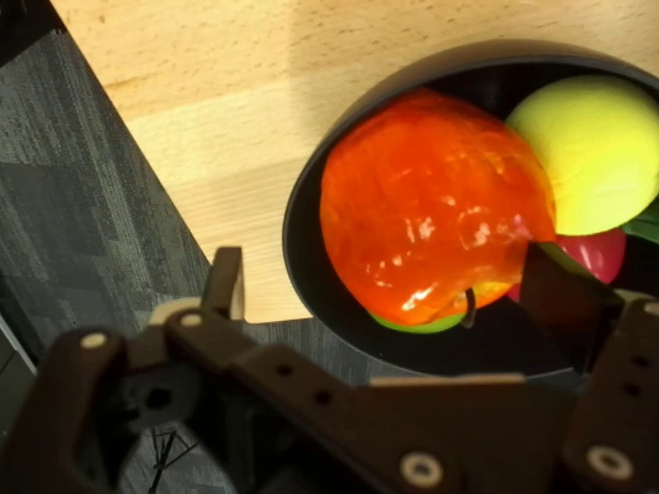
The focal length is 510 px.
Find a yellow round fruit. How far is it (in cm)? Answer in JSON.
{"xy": [596, 152], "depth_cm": 16.8}
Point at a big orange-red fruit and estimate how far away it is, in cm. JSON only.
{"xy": [432, 199], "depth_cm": 15.3}
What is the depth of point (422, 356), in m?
0.268
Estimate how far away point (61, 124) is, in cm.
130.5
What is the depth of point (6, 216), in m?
1.566
